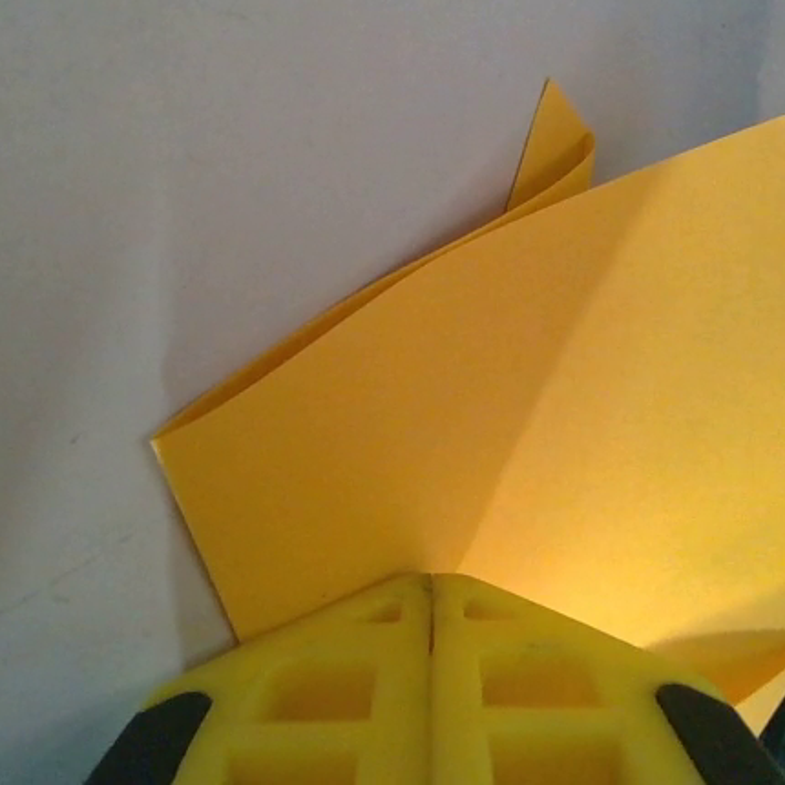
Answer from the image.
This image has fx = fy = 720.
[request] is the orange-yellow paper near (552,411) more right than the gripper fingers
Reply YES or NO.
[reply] YES
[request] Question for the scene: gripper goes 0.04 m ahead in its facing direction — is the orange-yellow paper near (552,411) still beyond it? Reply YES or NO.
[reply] NO
